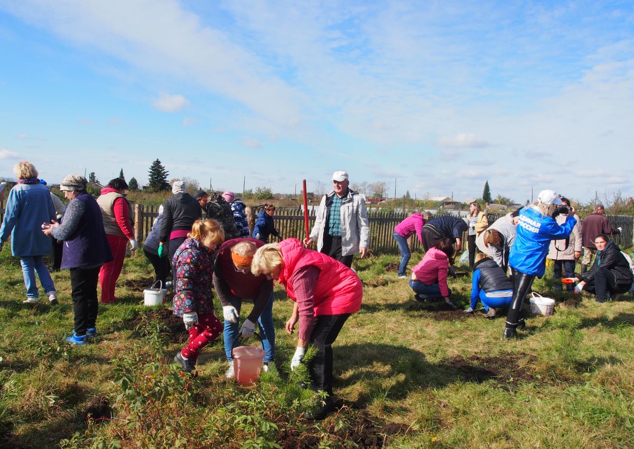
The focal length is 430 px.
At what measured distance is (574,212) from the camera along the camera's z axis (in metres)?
7.48

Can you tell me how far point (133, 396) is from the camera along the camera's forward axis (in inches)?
88.1

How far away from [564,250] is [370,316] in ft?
14.5

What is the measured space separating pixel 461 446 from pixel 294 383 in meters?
1.14

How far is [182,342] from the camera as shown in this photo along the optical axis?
14.6 feet

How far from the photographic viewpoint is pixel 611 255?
22.8 feet

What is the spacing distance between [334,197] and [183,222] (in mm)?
2001

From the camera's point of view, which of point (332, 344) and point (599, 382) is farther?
point (332, 344)

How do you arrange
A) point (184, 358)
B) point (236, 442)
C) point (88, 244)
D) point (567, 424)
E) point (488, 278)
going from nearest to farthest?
point (236, 442) → point (567, 424) → point (184, 358) → point (88, 244) → point (488, 278)

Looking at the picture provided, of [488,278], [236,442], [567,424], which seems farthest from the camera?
[488,278]

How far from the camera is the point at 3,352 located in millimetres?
3852

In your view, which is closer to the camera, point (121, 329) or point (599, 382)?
point (599, 382)

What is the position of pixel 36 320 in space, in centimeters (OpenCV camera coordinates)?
(-314, 107, 484)

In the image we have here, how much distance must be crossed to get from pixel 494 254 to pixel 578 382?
345 cm

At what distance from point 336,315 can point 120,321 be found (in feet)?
10.0

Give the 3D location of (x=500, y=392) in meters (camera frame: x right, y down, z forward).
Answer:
(1.48, 1.36, 3.50)

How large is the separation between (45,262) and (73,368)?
5528 mm

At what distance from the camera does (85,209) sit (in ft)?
13.9

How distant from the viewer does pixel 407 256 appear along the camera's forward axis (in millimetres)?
8508

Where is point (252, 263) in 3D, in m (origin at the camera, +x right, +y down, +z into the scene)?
(-0.44, 0.26, 2.94)

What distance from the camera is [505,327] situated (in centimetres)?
523

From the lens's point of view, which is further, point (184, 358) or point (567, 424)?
point (184, 358)

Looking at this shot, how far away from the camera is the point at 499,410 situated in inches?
126
